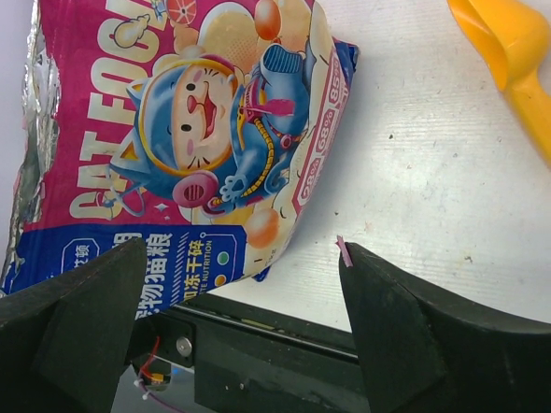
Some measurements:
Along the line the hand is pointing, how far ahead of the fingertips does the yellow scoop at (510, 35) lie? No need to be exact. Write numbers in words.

twenty centimetres

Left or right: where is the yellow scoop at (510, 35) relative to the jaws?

right

